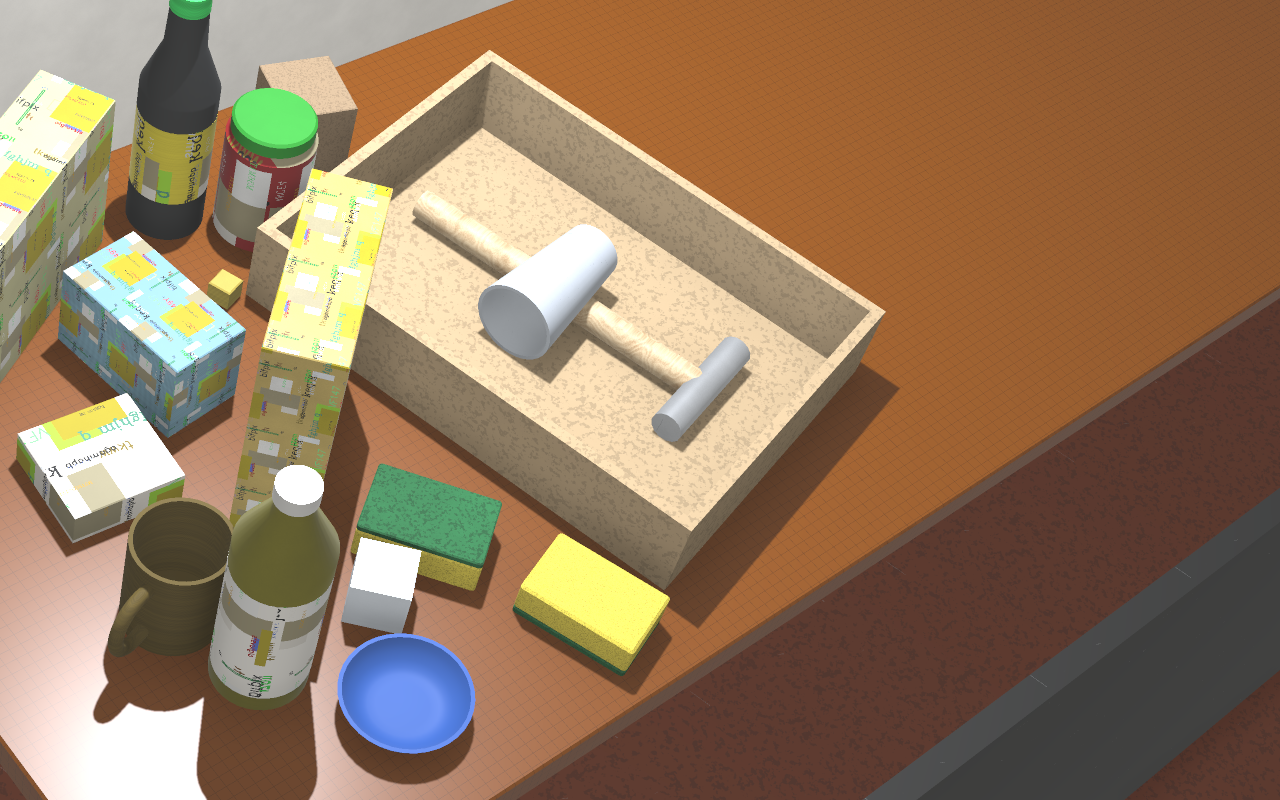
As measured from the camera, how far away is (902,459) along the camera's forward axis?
5.704ft

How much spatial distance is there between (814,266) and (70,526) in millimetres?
623

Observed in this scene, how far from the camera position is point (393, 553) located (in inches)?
59.12

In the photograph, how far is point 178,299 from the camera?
1.554 meters

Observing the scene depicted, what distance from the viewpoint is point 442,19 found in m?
2.325

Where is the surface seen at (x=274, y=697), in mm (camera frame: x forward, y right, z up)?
(1438, -243, -198)

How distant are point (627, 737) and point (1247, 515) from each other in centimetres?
83.9

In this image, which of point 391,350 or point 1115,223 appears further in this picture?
point 1115,223

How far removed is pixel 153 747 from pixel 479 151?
63.7 cm

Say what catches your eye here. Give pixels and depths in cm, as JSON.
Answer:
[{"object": "box", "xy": [150, 333], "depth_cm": 152.8}, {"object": "cup", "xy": [546, 292], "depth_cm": 166.2}]

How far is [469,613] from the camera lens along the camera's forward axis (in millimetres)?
1538

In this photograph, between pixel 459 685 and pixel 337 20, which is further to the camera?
pixel 337 20

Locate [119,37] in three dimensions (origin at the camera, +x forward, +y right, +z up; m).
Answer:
(1.985, -0.478, 0.333)

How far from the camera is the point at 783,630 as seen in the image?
236.3 cm

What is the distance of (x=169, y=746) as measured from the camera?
1.413 m

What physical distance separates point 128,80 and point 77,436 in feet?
2.050

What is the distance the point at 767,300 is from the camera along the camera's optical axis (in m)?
1.784
